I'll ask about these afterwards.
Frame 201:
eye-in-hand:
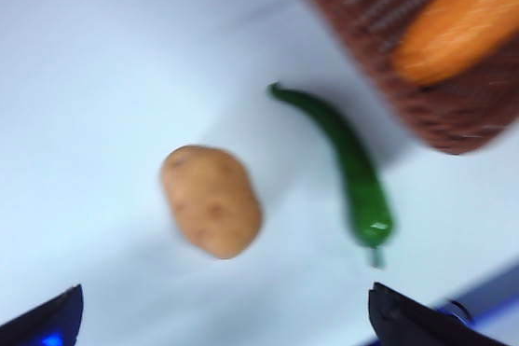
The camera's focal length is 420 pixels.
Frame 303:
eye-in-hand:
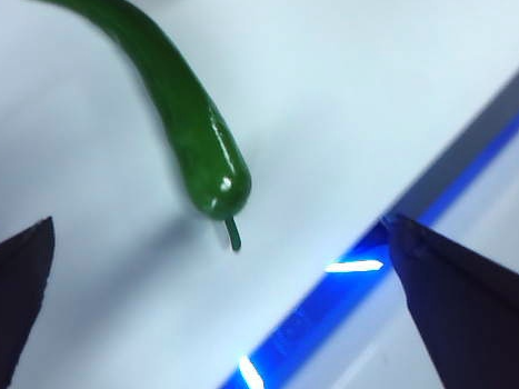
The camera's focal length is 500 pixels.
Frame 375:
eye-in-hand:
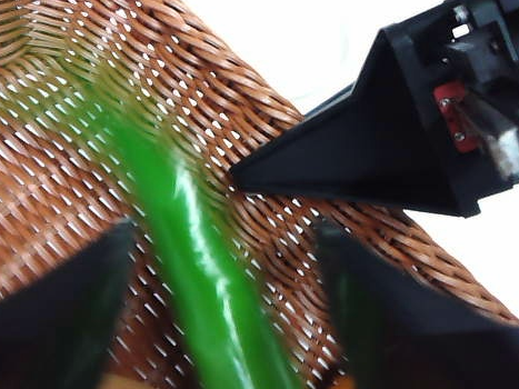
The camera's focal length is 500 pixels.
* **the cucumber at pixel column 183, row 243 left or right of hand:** left
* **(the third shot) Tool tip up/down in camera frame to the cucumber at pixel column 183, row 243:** down
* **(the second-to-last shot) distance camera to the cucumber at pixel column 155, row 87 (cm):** 24
